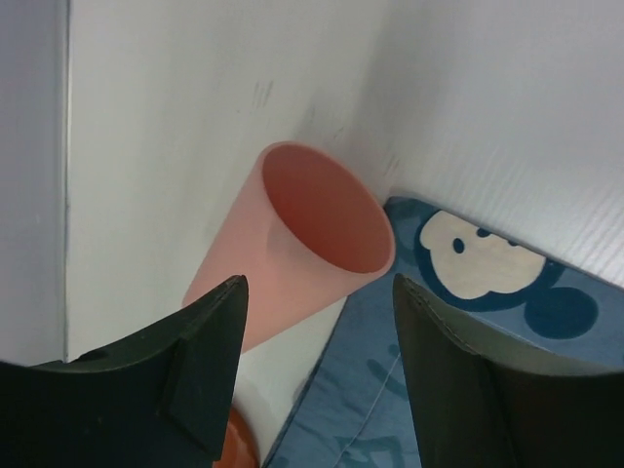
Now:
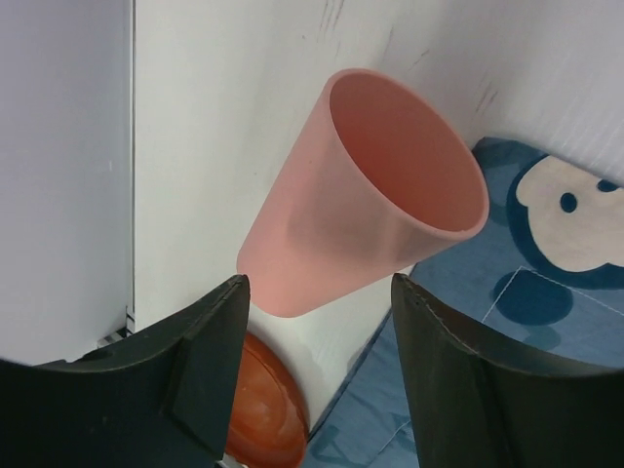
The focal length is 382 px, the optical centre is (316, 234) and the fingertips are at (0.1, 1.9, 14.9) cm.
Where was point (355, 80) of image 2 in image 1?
[285, 151]
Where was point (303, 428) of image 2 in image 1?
[254, 463]
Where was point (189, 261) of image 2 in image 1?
[127, 313]
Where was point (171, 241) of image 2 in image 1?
[107, 294]
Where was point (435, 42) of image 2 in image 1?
[348, 121]
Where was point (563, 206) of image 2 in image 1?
[455, 248]
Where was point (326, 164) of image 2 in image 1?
[261, 222]
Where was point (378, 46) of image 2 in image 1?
[303, 121]
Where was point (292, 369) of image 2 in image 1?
[240, 407]
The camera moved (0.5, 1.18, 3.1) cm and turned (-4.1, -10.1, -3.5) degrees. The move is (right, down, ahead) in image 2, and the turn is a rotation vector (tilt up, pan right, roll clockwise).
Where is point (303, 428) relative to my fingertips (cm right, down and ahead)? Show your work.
Match in image 1: (254, 463)
Lens distortion: small
With the camera's turn undone = (254, 463) rotated by (4.1, 10.1, 3.5) degrees = (311, 422)
Parallax in x = 311 - 303 = 8 px, too small to triangulate
Depth ≈ 32.8 cm
Right of the camera ≈ -1.2 cm
Down from the camera ≈ 16.8 cm
From the fingertips = (right, down, depth) - fingertips = (-1.2, 16.8, 32.8) - (0.1, 1.9, 14.9) = (-1.3, 14.9, 17.9) cm
Would the fingertips close on that exact spot? no
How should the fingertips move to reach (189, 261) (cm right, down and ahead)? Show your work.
Match in image 1: (127, 313)
Lens distortion: small, but the parallax is too slight for a reliable depth
Depth ≈ 35.2 cm
Right of the camera = (x - centre x) * depth / focal length = (189 - 316) * 35.2 / 382 = -11.7 cm
Down from the camera = (y - centre y) * depth / focal length = (261 - 234) * 35.2 / 382 = 2.5 cm
From the fingertips = (right, down, depth) - fingertips = (-11.7, 2.5, 35.2) - (0.1, 1.9, 14.9) = (-11.8, 0.6, 20.3) cm
Would the fingertips close on that exact spot? no
